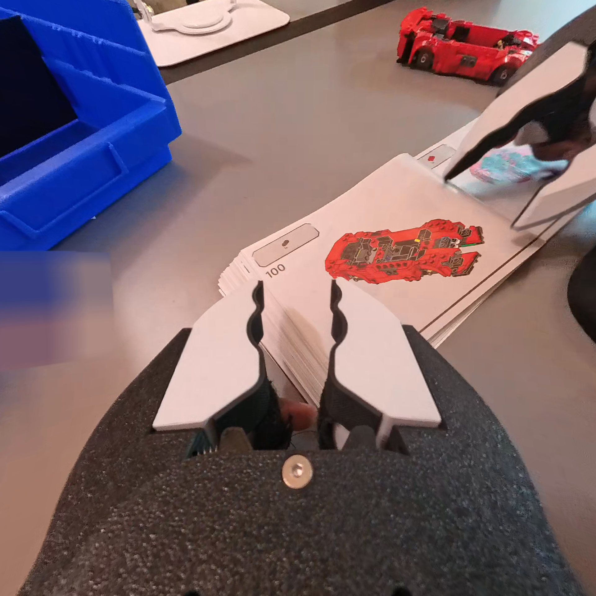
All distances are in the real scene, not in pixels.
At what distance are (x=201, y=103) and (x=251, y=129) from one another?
8.2 centimetres

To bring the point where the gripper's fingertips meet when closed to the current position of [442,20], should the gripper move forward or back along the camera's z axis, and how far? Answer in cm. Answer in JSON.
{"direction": "forward", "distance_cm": 14.5}

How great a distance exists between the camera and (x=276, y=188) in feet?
0.733

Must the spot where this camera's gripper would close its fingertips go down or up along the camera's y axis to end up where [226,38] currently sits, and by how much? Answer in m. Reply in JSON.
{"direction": "up", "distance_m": 0.355}

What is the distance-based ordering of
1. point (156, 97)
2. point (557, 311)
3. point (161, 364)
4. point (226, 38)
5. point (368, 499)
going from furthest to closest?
point (226, 38)
point (156, 97)
point (557, 311)
point (161, 364)
point (368, 499)

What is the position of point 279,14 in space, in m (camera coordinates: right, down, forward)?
(-0.028, -0.432, 0.381)

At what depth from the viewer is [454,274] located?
0.570 feet

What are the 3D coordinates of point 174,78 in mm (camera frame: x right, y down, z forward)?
(-155, -277, 315)

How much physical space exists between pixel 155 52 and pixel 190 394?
0.477m

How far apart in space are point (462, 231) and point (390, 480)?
194 millimetres

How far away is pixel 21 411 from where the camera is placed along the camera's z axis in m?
0.148

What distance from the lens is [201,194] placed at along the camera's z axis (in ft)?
0.730

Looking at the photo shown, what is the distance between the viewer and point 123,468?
0.054 metres

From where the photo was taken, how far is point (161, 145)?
0.687ft

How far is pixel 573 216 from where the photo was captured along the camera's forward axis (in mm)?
196

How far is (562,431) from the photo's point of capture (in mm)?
134

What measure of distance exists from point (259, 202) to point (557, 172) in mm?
259

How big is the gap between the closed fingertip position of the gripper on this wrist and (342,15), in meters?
0.483

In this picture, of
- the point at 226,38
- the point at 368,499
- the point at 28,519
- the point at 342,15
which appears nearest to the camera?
the point at 368,499

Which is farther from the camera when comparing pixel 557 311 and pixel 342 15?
pixel 342 15

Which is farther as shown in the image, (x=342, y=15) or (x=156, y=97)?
(x=342, y=15)

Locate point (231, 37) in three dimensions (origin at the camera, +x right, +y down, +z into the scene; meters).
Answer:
(-0.094, -0.366, 0.351)

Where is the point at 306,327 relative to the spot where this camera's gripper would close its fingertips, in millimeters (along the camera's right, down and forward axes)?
(6, 28, 19)

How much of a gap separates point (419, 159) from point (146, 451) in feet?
0.924

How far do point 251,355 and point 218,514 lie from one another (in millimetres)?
42

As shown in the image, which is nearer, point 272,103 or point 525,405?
point 525,405

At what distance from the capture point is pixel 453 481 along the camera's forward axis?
5.1 centimetres
